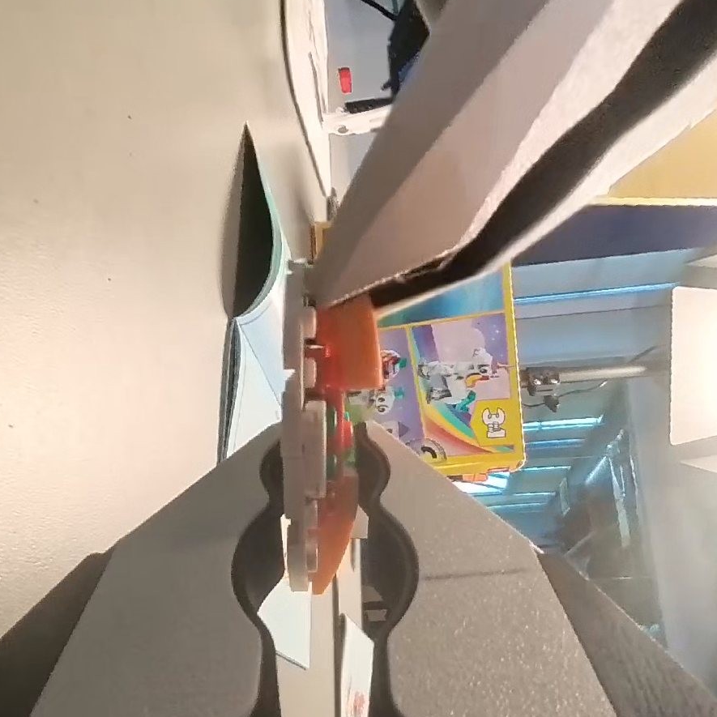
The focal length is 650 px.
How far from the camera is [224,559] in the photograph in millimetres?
89

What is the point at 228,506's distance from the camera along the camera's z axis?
0.335 feet

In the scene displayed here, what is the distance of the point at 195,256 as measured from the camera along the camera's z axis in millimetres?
250

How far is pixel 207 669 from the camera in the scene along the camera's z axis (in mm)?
71

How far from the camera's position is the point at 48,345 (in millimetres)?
144

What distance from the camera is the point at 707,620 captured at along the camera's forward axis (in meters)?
4.58

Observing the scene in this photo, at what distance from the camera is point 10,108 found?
0.476 ft

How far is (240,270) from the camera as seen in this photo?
309 mm
